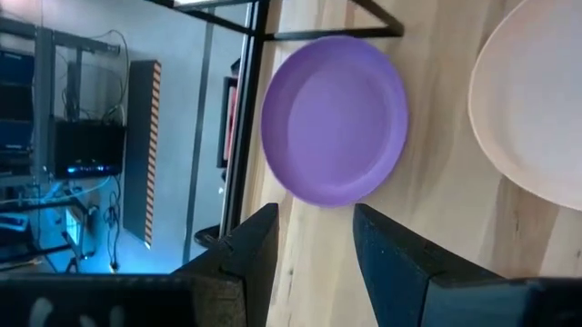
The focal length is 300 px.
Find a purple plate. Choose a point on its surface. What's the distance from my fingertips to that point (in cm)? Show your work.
Where the fingertips would meet: at (320, 217), depth ≈ 11.0 cm
Purple plate: at (336, 118), depth ≈ 36.0 cm
Forward = object depth − fingertip depth = 36.0 − 11.0 = 25.0 cm
Right of the fingertips ≈ 4.2 cm
Down from the fingertips ≈ -7.7 cm
Distance = √(forward² + right² + down²) = √(25.0² + 4.2² + (-7.7)²) = 26.5 cm
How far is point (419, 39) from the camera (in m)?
0.301
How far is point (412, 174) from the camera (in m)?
0.311
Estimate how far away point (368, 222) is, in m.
0.088
